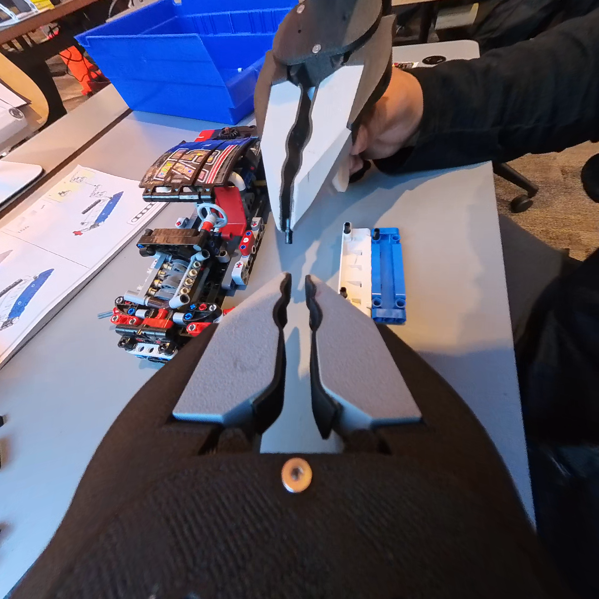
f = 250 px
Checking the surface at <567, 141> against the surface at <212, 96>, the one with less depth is the surface at <567, 141>.
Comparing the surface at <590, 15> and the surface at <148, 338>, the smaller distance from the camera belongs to the surface at <148, 338>.
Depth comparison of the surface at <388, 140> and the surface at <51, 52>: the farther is the surface at <51, 52>.
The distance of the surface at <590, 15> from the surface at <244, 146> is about 30 centimeters.
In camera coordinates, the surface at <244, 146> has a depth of 21 centimeters.
